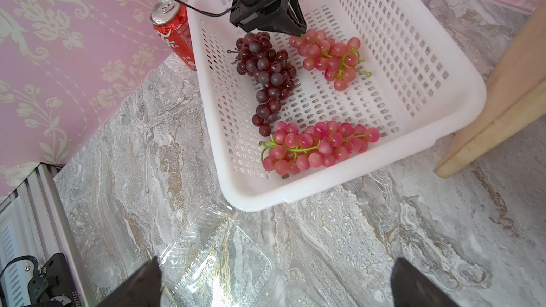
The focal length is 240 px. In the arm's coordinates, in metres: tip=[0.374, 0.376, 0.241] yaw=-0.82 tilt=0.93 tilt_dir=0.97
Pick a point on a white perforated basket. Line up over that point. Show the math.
White perforated basket: pixel (391, 26)
Going straight down, the gripper lands at: (322, 263)
Gap right in the picture ≈ 0.111 m
Gap up in the picture ≈ 0.251 m
Picture right, in the arm's axes = (cos(yaw), sin(yaw)) = (cos(-0.82), sin(-0.82)) = (0.682, -0.731)
Picture up, in the arm's axes = (-sin(yaw), cos(yaw)) = (0.731, 0.682)
Move = gap right × picture right + gap up × picture up = 0.111 × (0.682, -0.731) + 0.251 × (0.731, 0.682) = (0.259, 0.090) m
Target = tip + move = (0.374, 0.376) + (0.259, 0.090) = (0.633, 0.466) m
Length of the move = √(0.259² + 0.090²) = 0.274 m
Lined up already (within 0.02 m)? 0.274 ≥ 0.02, so no
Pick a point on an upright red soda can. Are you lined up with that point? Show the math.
Upright red soda can: pixel (174, 30)
Going straight down, the gripper lands at: (322, 263)
Gap right in the picture ≈ -0.196 m
Gap up in the picture ≈ 0.303 m
Picture right, in the arm's axes = (cos(yaw), sin(yaw)) = (cos(-0.82), sin(-0.82)) = (0.682, -0.731)
Picture up, in the arm's axes = (-sin(yaw), cos(yaw)) = (0.731, 0.682)
Move = gap right × picture right + gap up × picture up = -0.196 × (0.682, -0.731) + 0.303 × (0.731, 0.682) = (0.088, 0.350) m
Target = tip + move = (0.374, 0.376) + (0.088, 0.350) = (0.462, 0.726) m
Length of the move = √(0.088² + 0.350²) = 0.361 m
Lined up (within 0.02 m)? 0.361 ≥ 0.02, so no
